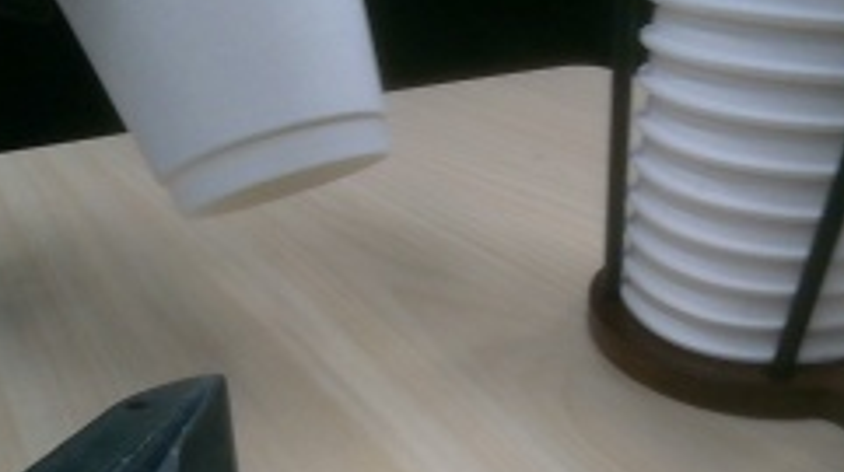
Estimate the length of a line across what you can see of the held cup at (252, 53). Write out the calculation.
True size ≈ 6.8 cm
Opposite edges: (102, 83), (370, 30)
Size in the image = sqrt((370 - 102)^2 + (83 - 30)^2) = 273 px
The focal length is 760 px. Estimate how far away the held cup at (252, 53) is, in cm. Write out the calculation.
Depth = focal length * true size / size in the image = 760 * 6.8 / 273 = 18.9 cm
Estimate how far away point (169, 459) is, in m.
0.07
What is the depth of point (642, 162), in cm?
22.5
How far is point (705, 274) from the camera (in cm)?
21.8
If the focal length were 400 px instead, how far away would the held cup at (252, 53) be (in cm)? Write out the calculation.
Depth = focal length * true size / size in the image = 400 * 6.8 / 273 = 10.0 cm
